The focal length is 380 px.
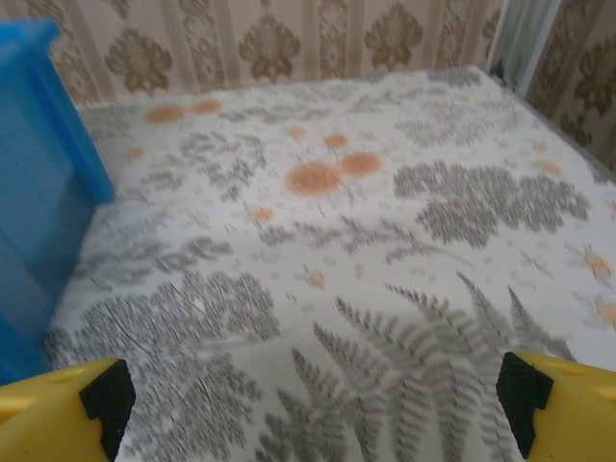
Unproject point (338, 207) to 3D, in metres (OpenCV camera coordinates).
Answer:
(0.019, -0.016, 0.261)

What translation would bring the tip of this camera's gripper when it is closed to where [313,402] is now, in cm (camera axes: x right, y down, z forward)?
(0.0, 4.2, 7.6)

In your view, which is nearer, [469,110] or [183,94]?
[469,110]

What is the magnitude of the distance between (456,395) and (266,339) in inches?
3.70

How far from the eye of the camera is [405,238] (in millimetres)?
239

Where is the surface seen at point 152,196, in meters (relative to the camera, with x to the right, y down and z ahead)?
(-0.117, -0.025, 0.277)

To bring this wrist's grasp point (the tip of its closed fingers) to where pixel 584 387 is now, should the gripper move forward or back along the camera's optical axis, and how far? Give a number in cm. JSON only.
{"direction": "back", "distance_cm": 2.3}

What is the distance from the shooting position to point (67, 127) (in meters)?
0.223

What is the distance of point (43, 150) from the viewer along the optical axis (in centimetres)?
20.8

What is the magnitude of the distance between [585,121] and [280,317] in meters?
0.374

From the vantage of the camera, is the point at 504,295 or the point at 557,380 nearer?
the point at 557,380

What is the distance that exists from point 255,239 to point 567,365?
0.614ft

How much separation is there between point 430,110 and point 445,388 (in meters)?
0.264

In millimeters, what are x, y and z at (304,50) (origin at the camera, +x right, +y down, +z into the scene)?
(-7, -201, 418)

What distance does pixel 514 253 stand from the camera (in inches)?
8.91

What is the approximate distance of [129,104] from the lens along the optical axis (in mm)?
384

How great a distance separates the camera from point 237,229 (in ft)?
0.819

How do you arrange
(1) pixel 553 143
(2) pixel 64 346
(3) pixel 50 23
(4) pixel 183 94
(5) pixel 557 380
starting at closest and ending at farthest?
(5) pixel 557 380, (2) pixel 64 346, (3) pixel 50 23, (1) pixel 553 143, (4) pixel 183 94

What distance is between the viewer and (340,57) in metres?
0.429

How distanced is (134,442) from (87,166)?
174mm

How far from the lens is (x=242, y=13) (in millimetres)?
383

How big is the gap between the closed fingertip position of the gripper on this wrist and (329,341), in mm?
99

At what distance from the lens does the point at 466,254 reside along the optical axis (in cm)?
22.7

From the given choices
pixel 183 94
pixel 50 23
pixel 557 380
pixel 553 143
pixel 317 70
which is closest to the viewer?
pixel 557 380

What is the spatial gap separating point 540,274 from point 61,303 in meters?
0.275

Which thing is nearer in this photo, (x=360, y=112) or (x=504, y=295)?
(x=504, y=295)

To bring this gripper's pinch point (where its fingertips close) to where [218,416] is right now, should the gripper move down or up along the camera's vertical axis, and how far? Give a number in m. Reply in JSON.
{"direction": "down", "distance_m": 0.047}
